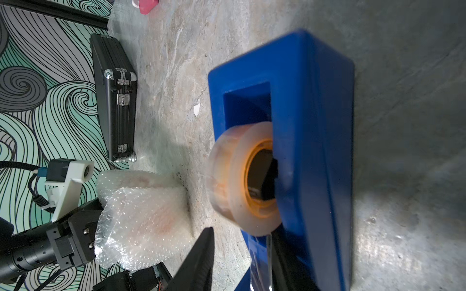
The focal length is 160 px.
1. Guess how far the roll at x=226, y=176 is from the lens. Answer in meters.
Somewhere near 0.066 meters.
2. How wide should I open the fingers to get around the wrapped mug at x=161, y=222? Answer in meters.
Around 0.137 meters across.
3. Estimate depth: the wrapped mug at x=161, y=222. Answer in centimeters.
It's about 23.7 centimeters away.
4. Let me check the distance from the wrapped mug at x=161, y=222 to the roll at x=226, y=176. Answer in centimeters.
About 22.1 centimeters.
